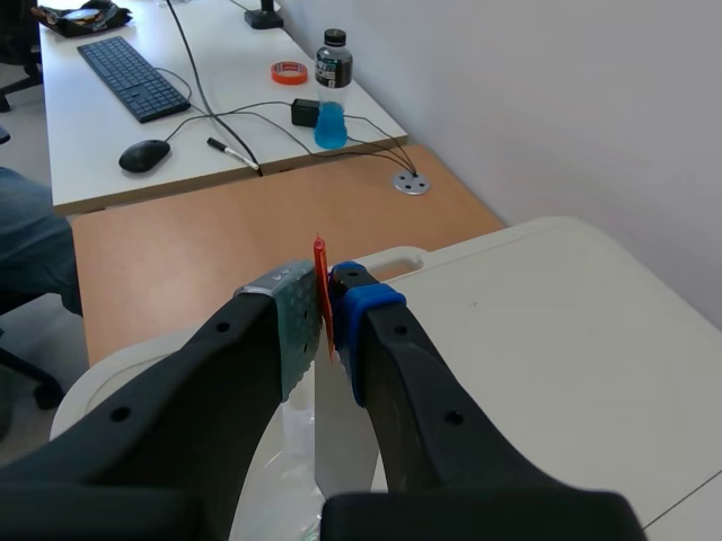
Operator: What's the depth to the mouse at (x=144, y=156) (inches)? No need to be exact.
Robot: 32
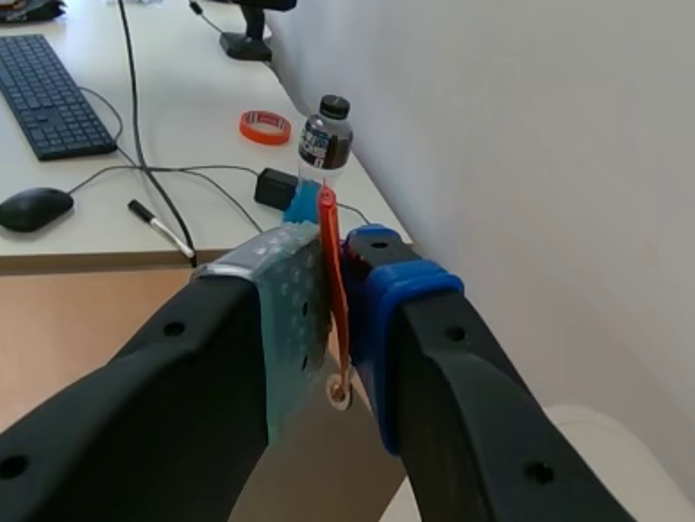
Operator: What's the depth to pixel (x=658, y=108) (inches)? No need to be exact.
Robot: 27
